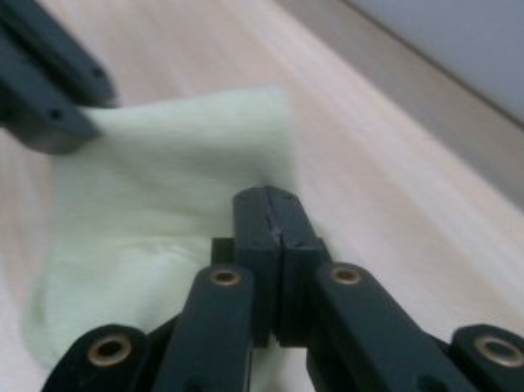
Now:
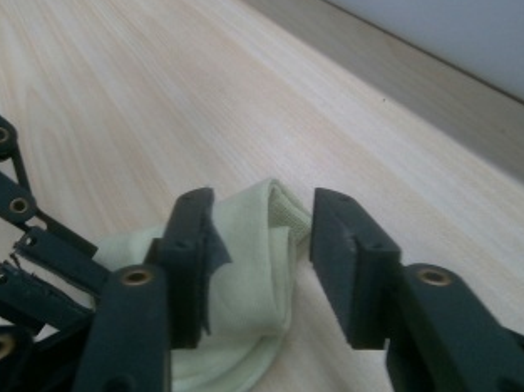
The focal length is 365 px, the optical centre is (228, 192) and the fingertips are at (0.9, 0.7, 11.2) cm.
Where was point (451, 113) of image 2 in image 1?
[503, 167]
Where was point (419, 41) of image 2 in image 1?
[471, 79]
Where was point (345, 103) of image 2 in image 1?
[383, 133]
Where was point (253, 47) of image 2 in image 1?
[278, 49]
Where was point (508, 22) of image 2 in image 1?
out of view
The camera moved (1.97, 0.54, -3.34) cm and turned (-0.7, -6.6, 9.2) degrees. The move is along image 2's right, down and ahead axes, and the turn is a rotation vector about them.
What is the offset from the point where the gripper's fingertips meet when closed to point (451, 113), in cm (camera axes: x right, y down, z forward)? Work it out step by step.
Match in image 1: (503, 167)
Lens distortion: small
Without the rotation = (503, 167) rotated by (0.7, 6.6, -9.2) degrees = (567, 108)
Shift in x = 567 − 451 = 116 px
Pixels from centre = 567 − 228 = 339 px
Depth = (focal length × move right − pixels from centre × move ahead) / shift = (365 × 1.97 − 339 × (-3.34)) / 116 = (719.05 − (-1132.26)) / 116 = 1851.31 / 116 = 16.0 cm
Right of the camera = (x − centre x) × depth / focal length = (451 − 228) × 16.0 / 365 = 9.8 cm
Down from the camera = (y − centre y) × depth / focal length = (113 − 192) × 16.0 / 365 = -3.5 cm
From the fingertips = (right, down, depth) − fingertips = (9.8, -3.5, 16.0) − (0.9, 0.7, 11.2) = (8.9, -4.2, 4.8) cm
Between the fingers? no
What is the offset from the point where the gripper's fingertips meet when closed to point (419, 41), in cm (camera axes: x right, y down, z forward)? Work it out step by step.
Match in image 1: (471, 79)
Lens distortion: small
Without the rotation = (471, 79) rotated by (0.7, 6.6, -9.2) degrees = (514, 20)
Shift in x = 514 − 419 = 95 px
Pixels from centre = 514 − 228 = 286 px
Depth = (focal length × move right − pixels from centre × move ahead) / shift = (365 × 1.97 − 286 × (-3.34)) / 95 = (719.05 − (-955.24)) / 95 = 1674.29 / 95 = 17.6 cm
Right of the camera = (x − centre x) × depth / focal length = (419 − 228) × 17.6 / 365 = 9.2 cm
Down from the camera = (y − centre y) × depth / focal length = (41 − 192) × 17.6 / 365 = -7.3 cm
From the fingertips = (right, down, depth) − fingertips = (9.2, -7.3, 17.6) − (0.9, 0.7, 11.2) = (8.3, -8.0, 6.4) cm
Between the fingers? no
